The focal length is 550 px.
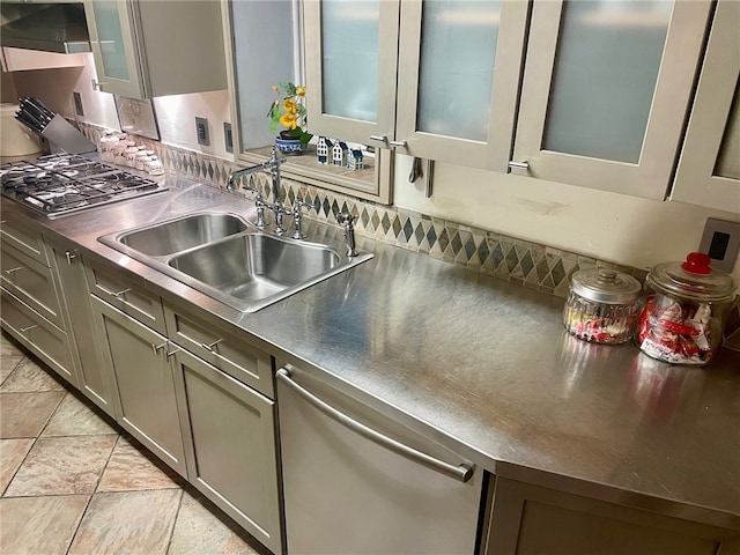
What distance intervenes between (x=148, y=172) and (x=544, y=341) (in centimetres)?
208

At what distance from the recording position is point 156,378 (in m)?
1.84

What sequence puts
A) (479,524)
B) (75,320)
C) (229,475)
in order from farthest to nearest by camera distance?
(75,320) > (229,475) > (479,524)

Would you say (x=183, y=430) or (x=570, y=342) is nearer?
(x=570, y=342)

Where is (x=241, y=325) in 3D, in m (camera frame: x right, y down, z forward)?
(-0.32, 0.12, 1.37)

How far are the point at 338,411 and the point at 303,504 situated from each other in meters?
0.42

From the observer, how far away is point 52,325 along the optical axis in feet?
7.80

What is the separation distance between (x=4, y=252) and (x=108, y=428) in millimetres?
936

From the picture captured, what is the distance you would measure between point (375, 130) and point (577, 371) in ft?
2.43

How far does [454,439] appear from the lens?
1021 mm

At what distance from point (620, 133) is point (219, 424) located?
133 centimetres

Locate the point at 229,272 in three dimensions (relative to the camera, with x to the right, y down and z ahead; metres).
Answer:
(-0.50, -0.02, 1.97)

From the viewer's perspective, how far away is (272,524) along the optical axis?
1.65 metres

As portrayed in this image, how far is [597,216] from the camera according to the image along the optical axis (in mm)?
1399

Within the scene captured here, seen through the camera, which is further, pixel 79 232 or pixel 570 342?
pixel 79 232

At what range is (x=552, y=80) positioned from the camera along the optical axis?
1062mm

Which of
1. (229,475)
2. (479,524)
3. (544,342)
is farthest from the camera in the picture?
(229,475)

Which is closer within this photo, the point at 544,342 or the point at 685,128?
the point at 685,128

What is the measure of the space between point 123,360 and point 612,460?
1.65 m

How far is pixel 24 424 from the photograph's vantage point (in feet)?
7.85

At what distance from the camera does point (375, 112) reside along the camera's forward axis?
4.58 feet

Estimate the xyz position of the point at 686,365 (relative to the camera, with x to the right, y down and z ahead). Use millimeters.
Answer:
(709, 198, 1242)

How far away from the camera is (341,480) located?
135 centimetres
